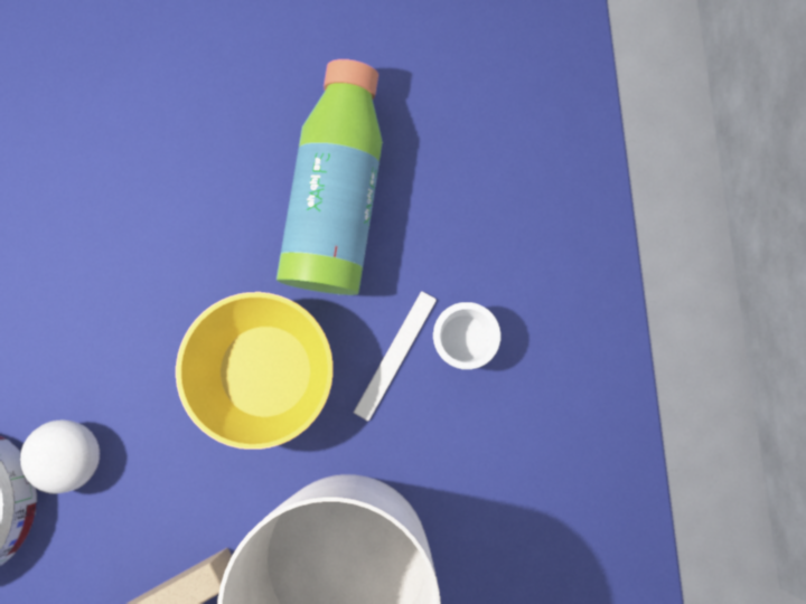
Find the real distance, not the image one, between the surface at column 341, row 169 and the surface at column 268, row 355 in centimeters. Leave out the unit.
12
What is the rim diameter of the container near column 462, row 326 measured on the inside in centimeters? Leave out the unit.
3
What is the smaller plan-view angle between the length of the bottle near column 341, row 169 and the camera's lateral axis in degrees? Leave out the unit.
81
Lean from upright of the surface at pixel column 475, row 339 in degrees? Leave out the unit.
90
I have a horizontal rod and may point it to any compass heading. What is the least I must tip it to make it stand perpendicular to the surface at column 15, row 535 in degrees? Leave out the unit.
0
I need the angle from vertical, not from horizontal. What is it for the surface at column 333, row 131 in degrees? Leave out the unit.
84
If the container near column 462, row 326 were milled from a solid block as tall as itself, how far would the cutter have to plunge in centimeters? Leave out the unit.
2
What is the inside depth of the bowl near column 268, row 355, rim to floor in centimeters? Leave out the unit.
3
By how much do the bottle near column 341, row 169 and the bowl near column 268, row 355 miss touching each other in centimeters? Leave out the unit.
1
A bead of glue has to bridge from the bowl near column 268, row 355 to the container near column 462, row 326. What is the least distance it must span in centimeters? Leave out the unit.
6
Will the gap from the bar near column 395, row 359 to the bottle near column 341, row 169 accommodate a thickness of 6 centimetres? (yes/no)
no
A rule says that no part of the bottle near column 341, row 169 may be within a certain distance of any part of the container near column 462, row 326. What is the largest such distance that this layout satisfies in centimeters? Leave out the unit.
5
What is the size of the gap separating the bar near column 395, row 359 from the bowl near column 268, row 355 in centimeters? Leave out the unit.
3
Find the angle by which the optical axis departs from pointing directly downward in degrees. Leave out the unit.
6
